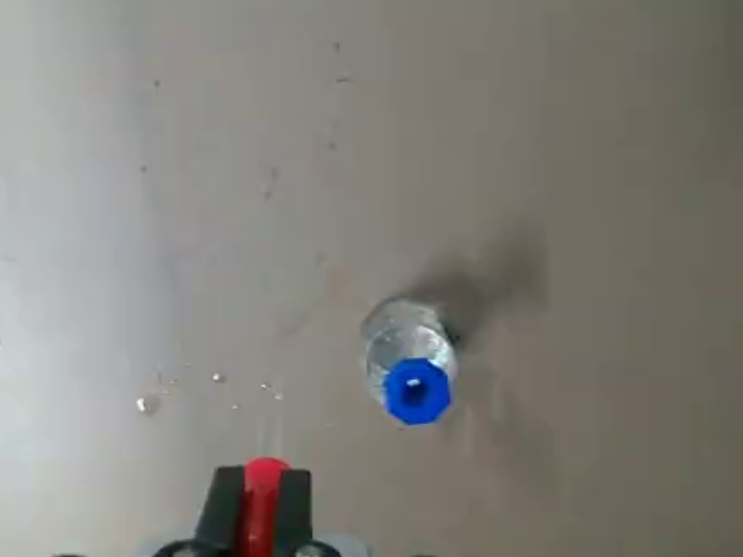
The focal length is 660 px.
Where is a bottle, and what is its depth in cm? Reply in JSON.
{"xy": [409, 348], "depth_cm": 37.0}
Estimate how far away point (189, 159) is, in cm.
42.9
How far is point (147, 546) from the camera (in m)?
0.493
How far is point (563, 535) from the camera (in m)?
0.476
